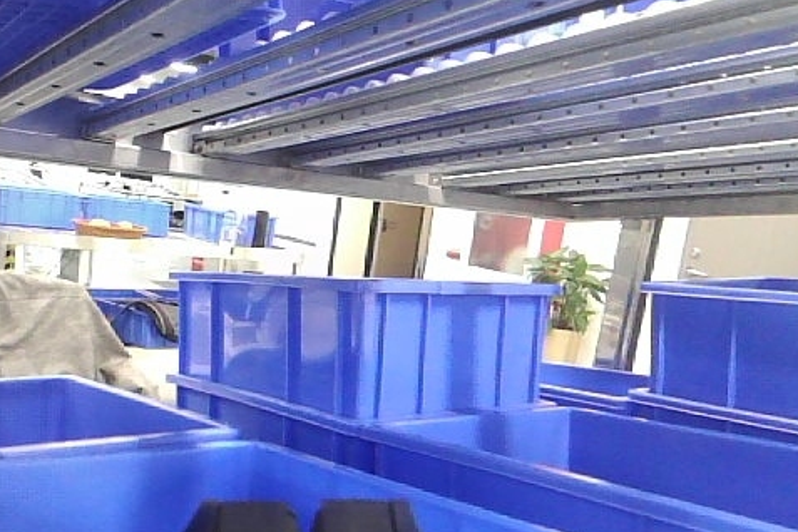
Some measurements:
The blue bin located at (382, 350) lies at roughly 35.1 in from the camera.
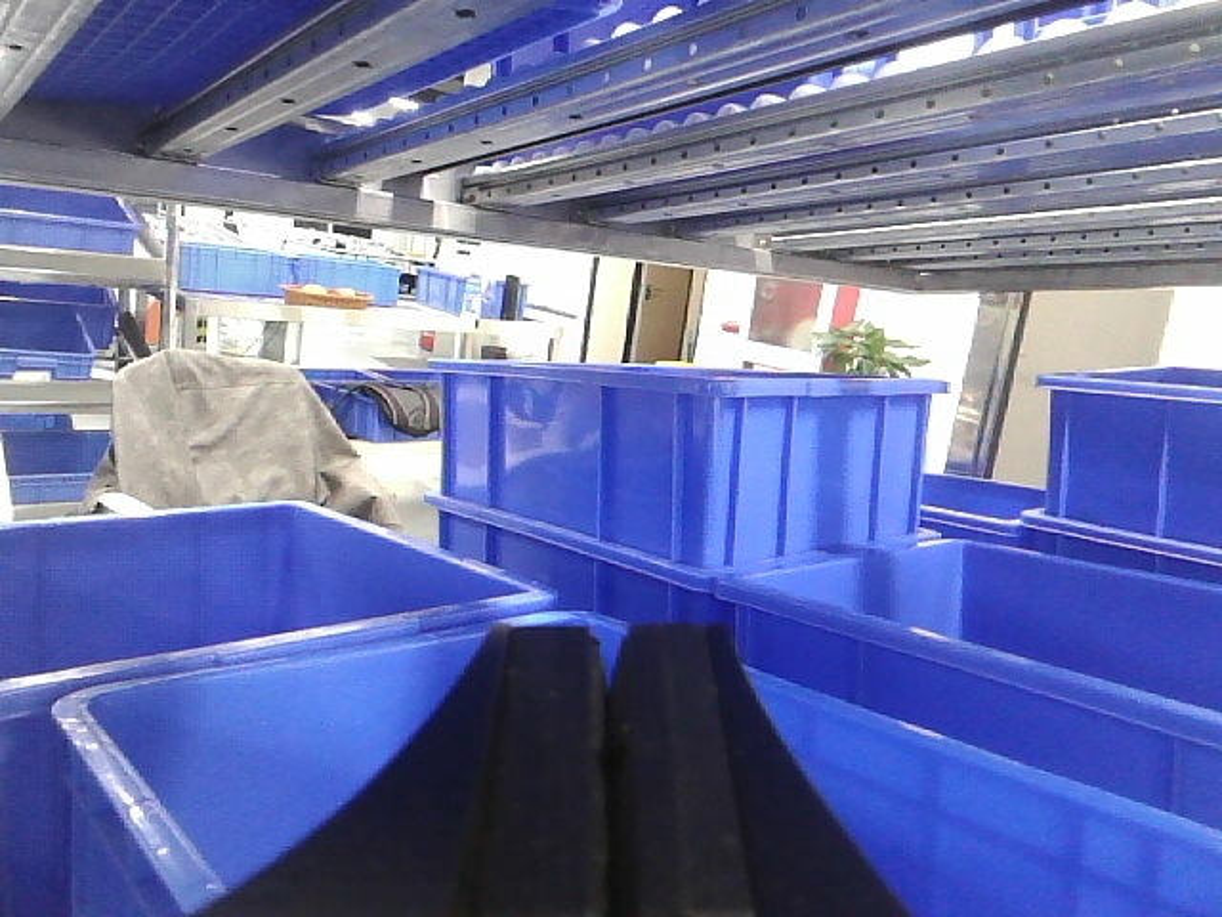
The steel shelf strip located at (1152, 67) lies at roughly 19.5 in from the camera.
